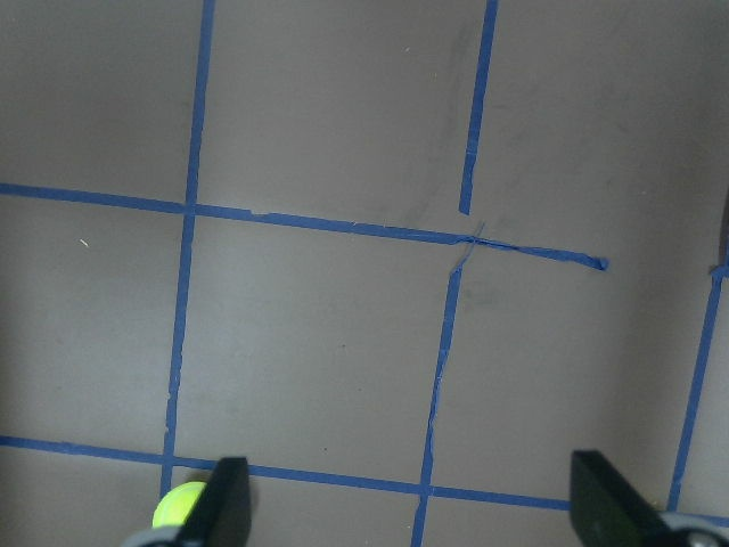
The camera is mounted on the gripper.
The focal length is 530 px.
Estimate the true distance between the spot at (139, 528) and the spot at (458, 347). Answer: 35.5 cm.
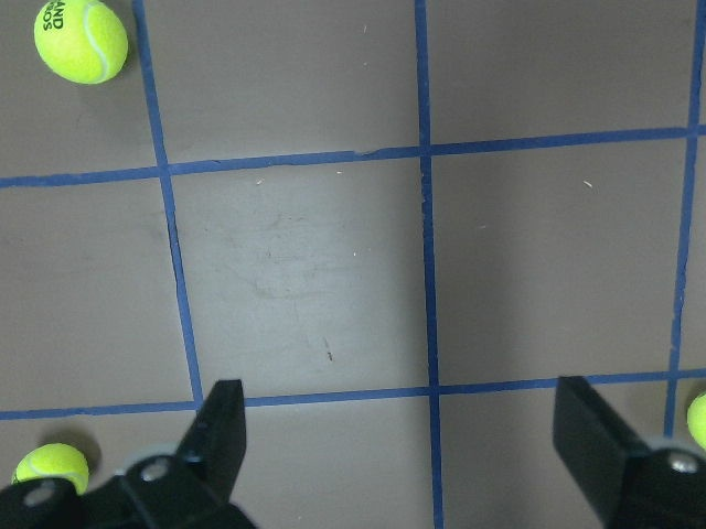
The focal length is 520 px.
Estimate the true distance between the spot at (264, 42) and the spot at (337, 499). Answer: 46.2 cm.
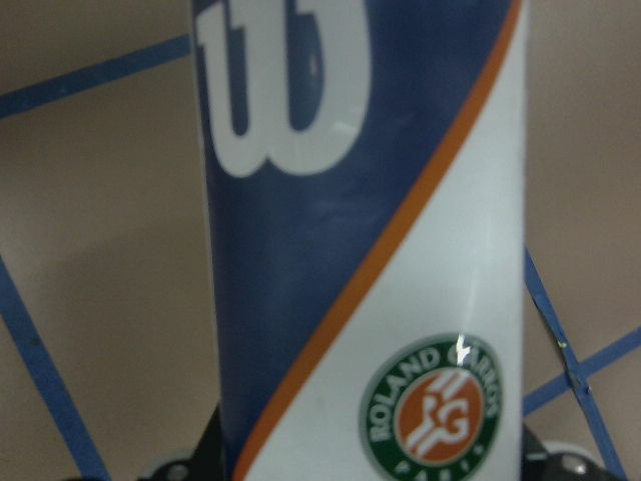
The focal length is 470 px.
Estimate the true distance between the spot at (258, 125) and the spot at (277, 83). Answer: 0.8 cm.
